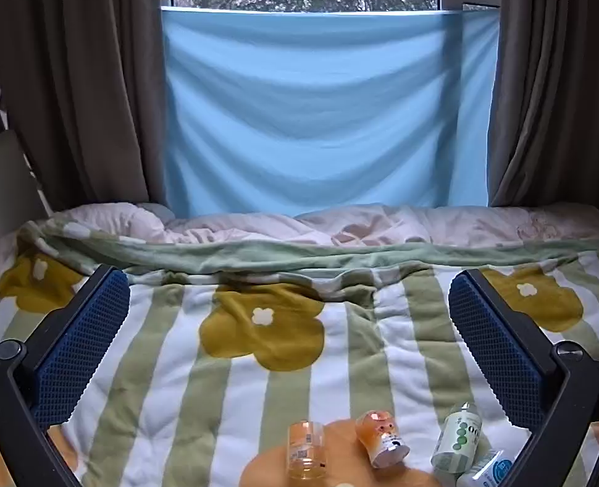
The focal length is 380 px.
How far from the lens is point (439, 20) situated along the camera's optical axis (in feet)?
3.094

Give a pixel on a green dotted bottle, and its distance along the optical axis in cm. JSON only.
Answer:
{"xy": [457, 444], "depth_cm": 45.2}

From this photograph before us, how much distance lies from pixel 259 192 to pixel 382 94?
51.0 cm

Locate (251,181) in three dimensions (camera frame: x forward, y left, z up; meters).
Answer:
(1.236, 0.157, 0.203)

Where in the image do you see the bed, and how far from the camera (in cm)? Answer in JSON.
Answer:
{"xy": [180, 408], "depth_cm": 58.1}

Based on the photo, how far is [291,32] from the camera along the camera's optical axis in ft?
3.231

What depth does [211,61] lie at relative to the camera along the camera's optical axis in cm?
102.8

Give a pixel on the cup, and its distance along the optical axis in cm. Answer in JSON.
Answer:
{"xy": [305, 450], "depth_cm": 47.2}

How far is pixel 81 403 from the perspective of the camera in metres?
0.552

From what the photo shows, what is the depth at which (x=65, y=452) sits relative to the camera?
483 mm

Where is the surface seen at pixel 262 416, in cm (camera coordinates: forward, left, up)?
(58.1, 5.8, -28.9)

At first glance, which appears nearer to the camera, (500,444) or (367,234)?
(500,444)

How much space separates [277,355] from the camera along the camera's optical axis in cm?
68.3

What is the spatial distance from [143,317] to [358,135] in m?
0.823

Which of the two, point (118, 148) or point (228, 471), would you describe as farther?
point (118, 148)

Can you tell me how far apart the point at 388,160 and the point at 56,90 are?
1.060 metres

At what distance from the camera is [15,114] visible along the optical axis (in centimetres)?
90.7

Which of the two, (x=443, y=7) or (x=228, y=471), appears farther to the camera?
(x=443, y=7)

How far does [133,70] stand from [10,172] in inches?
20.34

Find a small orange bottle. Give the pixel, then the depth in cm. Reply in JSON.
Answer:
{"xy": [382, 439], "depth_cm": 48.5}

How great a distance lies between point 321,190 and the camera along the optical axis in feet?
4.104
